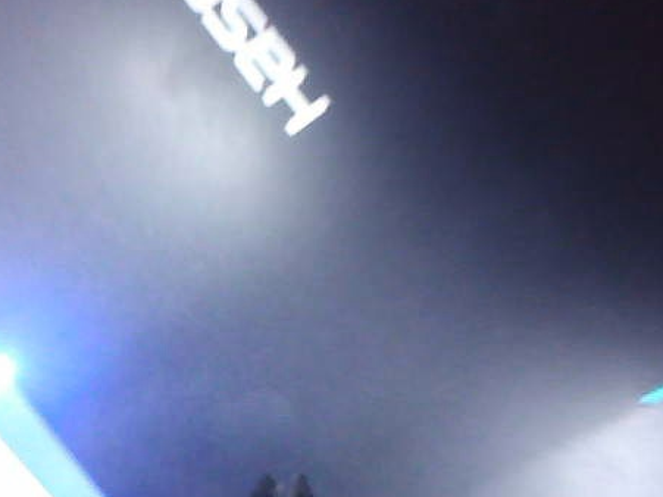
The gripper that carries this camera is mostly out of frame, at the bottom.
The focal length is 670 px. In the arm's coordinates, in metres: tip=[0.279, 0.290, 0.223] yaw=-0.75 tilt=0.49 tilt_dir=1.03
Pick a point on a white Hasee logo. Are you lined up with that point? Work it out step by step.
White Hasee logo: at (235, 21)
Going straight down, the gripper lands at: (361, 319)
Error right in the image ≈ -0.040 m
Error up in the image ≈ 0.091 m
Image right, in the arm's axes = (cos(yaw), sin(yaw)) = (cos(-0.75), sin(-0.75)) = (0.732, -0.682)
Image up, in the arm's axes = (-sin(yaw), cos(yaw)) = (0.682, 0.732)
Move = error right * image right + error up * image up = -0.040 * (0.732, -0.682) + 0.091 * (0.682, 0.732) = (0.033, 0.094) m
Goal = tip + move = (0.279, 0.290) + (0.033, 0.094) = (0.312, 0.384) m
Distance to move = sqrt(0.033^2 + 0.094^2) = 0.100 m
Lined up (within 0.02 m)? 0.100 >= 0.02, so no
